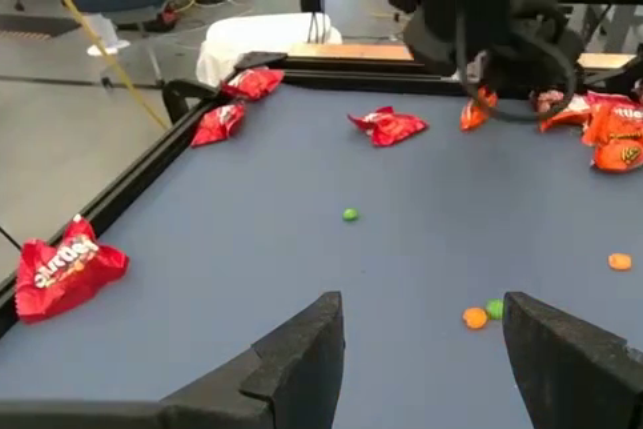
Suppose another picture is butted against this photo's right edge. Is the orange candy wrapper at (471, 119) nearer that shared border than the opposite edge?

yes

Suppose the picture is mirrored left-to-right. Is the orange candy wrapper then to the left or right of the red candy at (64, 272)?

left

